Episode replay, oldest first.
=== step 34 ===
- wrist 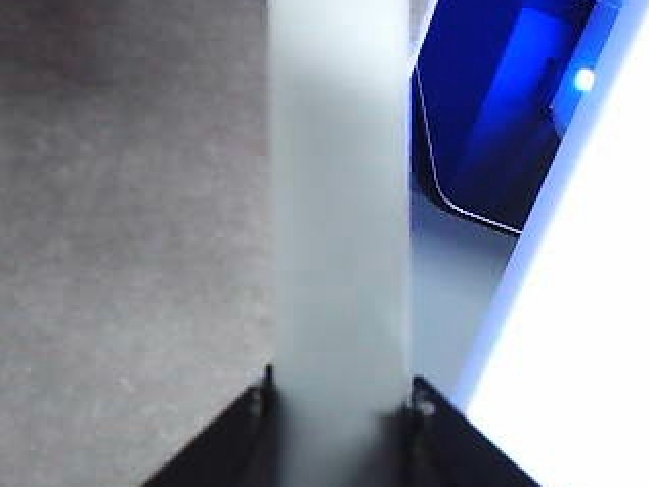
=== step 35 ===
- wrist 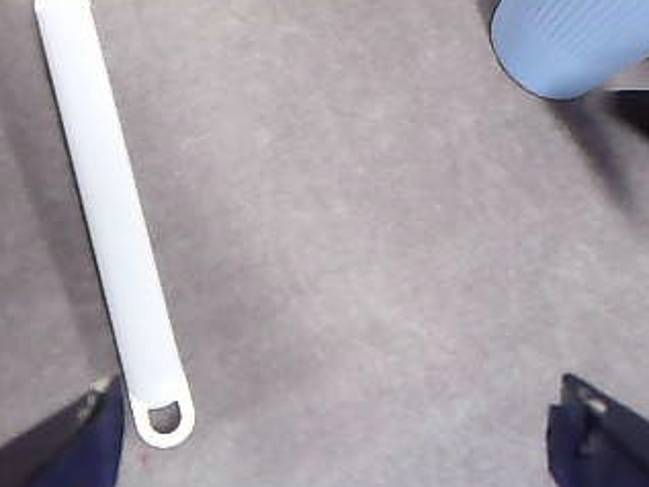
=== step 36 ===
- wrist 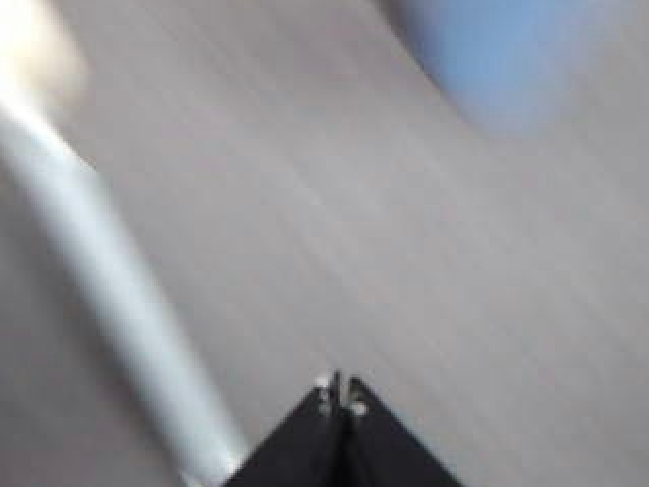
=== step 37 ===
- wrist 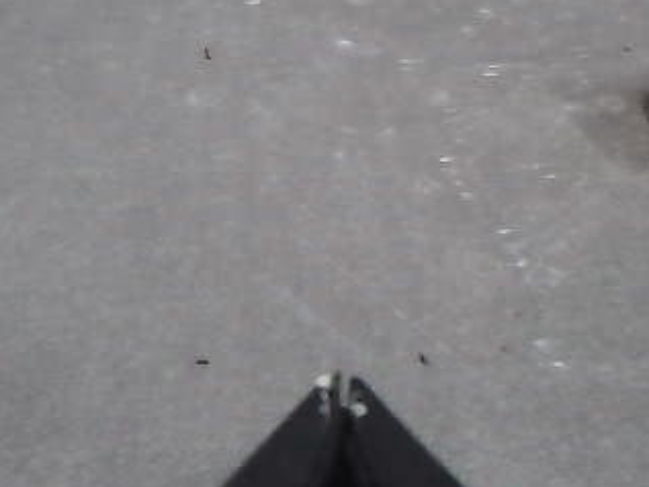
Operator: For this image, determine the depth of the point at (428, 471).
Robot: Estimated at 102 mm.
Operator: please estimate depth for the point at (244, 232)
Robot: Roughly 367 mm.
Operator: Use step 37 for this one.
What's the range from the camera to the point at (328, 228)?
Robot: About 371 mm from the camera.
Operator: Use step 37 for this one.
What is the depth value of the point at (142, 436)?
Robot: Roughly 278 mm from the viewpoint.
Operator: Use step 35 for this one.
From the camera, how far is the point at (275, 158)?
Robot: The depth is 361 mm.
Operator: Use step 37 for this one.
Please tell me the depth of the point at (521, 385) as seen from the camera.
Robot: Close to 299 mm.
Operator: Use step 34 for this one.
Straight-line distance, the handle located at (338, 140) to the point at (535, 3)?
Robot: 839 mm
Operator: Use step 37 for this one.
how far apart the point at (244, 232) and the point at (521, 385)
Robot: Approximately 127 mm.
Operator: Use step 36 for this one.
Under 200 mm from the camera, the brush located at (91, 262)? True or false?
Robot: False
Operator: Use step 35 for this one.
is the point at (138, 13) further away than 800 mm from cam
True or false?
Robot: False
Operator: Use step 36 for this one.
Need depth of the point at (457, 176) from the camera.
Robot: Around 429 mm.
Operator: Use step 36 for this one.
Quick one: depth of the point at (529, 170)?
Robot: It's roughly 435 mm from the lens.
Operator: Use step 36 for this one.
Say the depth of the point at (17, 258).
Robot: I'd estimate 388 mm.
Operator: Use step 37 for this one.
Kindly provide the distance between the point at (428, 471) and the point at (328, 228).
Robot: Approximately 271 mm.
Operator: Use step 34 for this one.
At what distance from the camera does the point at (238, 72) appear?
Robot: Close to 236 mm.
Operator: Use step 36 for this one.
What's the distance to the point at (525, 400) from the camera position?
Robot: Somewhere near 380 mm.
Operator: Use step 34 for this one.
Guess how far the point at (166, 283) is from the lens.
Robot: It's about 255 mm away.
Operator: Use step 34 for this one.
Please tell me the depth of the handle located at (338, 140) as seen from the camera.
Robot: Roughly 115 mm.
